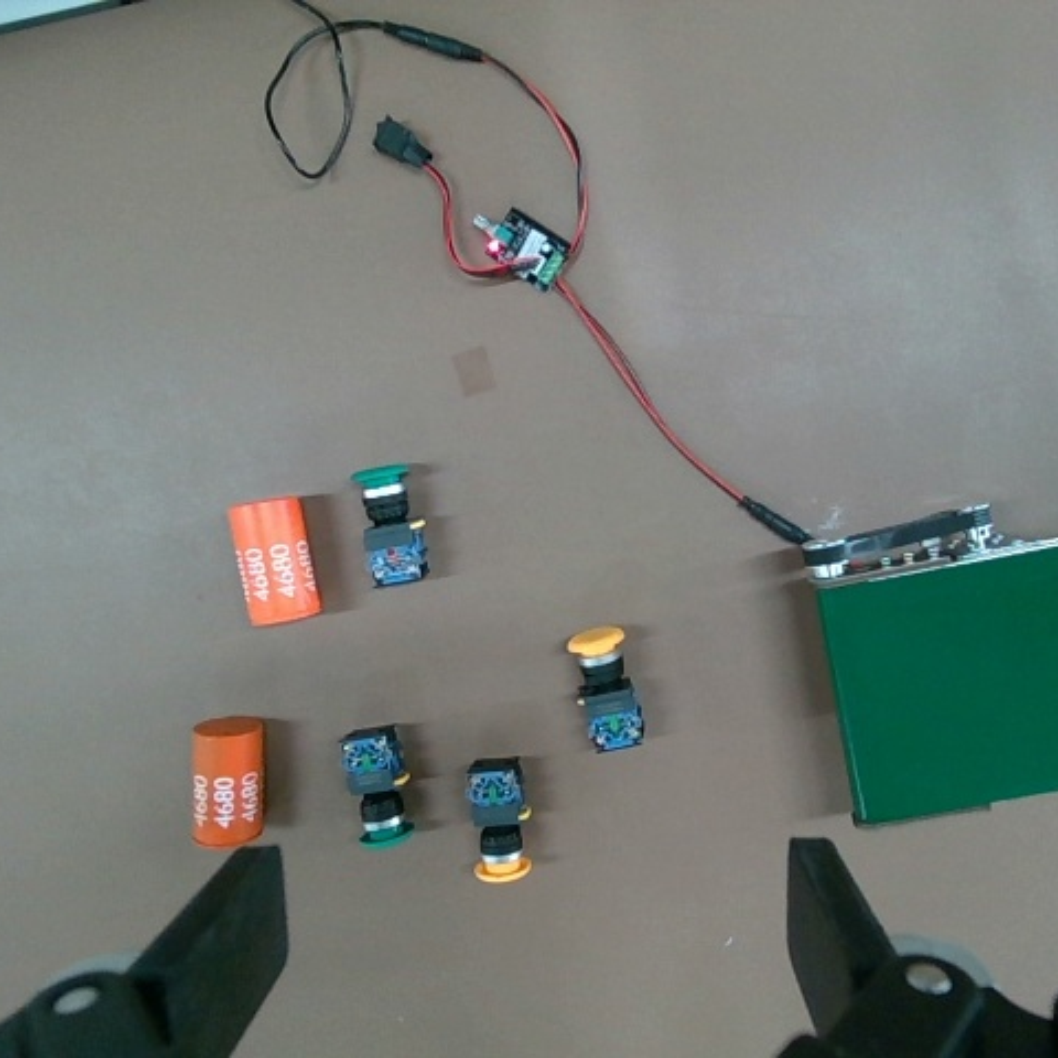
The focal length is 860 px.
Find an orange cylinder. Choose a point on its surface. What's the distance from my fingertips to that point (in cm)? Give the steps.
Where the fingertips would meet: at (541, 861), depth ≈ 16.4 cm
Orange cylinder: at (267, 527), depth ≈ 55.6 cm
Ahead = object depth − fingertip depth = 55.6 − 16.4 = 39.2 cm
Right of the fingertips ≈ -20.3 cm
Down from the fingertips ≈ -6.9 cm
Straight-line distance = √(ahead² + right² + down²) = √(39.2² + (-20.3)² + (-6.9)²) = 44.7 cm
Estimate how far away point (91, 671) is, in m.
0.61
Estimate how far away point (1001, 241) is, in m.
0.55
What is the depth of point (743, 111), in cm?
55.0
